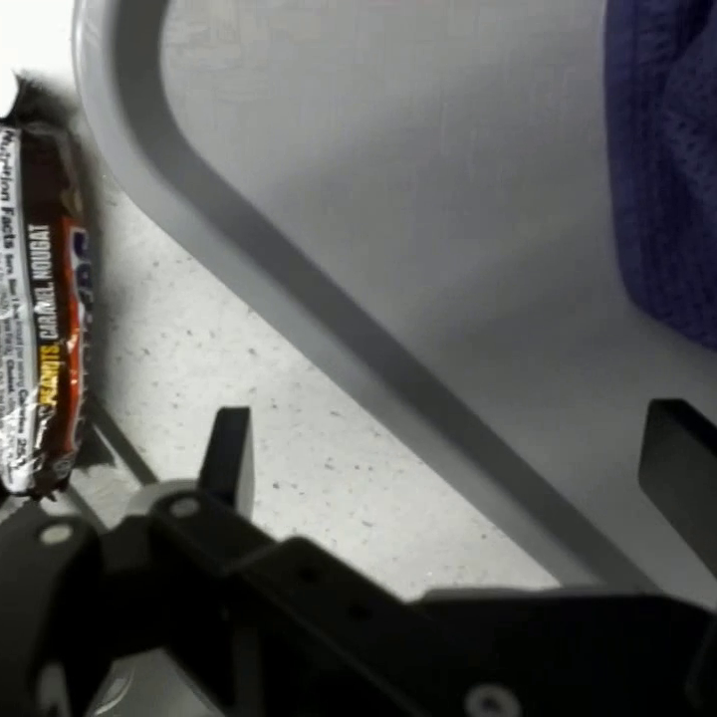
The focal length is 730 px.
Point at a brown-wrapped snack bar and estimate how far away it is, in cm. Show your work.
Location: (32, 277)
Edge pixels: (26, 83), (39, 496)
Size in the image = √((39 − 26)² + (496 − 83)²) = 413 px
Real size ≈ 12.9 cm
Distance = focal length × real size / size in the image = 730 × 12.9 / 413 = 22.8 cm
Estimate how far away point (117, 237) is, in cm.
23.5
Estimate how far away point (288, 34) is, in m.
0.206
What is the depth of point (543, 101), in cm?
20.9
